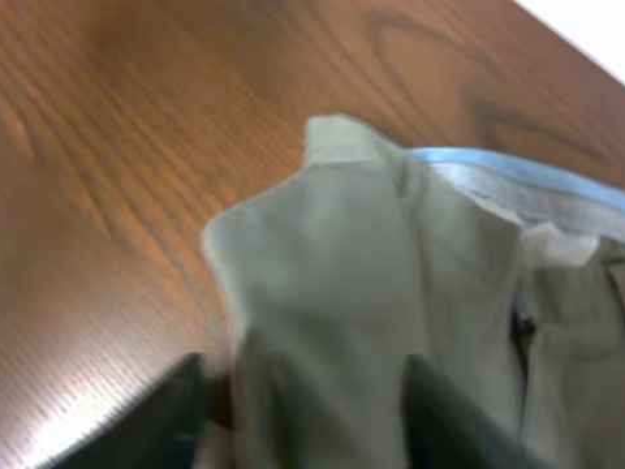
Looking through the camera, point x=77, y=41 is about 302 mm away.
A straight line from point x=47, y=405 to point x=162, y=310 would be 84 mm long.
The distance between the lens and point x=554, y=276 is 288 mm.
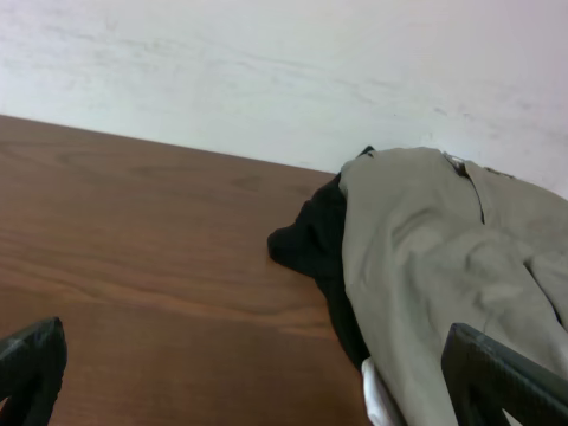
Looking through the camera, point x=129, y=136 is about 595 mm away.
A straight line from point x=441, y=130 to point x=308, y=218 would be 299 mm long.
The distance between the lens and point x=554, y=320 is 270 mm.
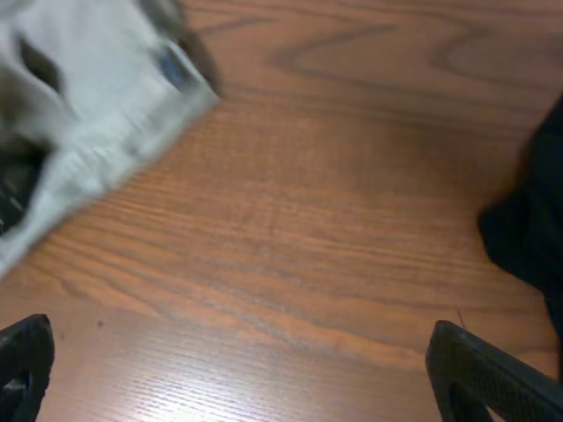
Looking through the camera, point x=219, y=314 is about 311 mm away.
A straight line from point x=432, y=401 to point x=560, y=198 would be 170 mm long.
The distance between the lens and point x=432, y=401 is 288 mm.
